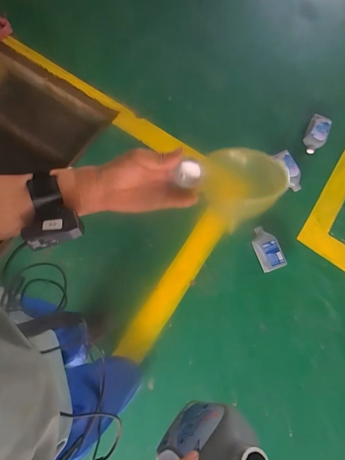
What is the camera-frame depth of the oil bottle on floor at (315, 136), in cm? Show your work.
Edge pixels: (322, 115), (310, 154)
Physical span across the view ≈ 21.7 cm
Span in pixels = sqrt((322 - 310)^2 + (154 - 115)^2) = 41 px
Focal length ≈ 290 px
Depth = focal length * physical span / span in pixels = 290 * 21.7 / 41 = 153.5 cm
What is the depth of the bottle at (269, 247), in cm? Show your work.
Edge pixels: (257, 227), (276, 269)
Physical span across the view ≈ 22.3 cm
Span in pixels = sqrt((276 - 257)^2 + (269 - 227)^2) = 46 px
Depth = focal length * physical span / span in pixels = 290 * 22.3 / 46 = 140.6 cm
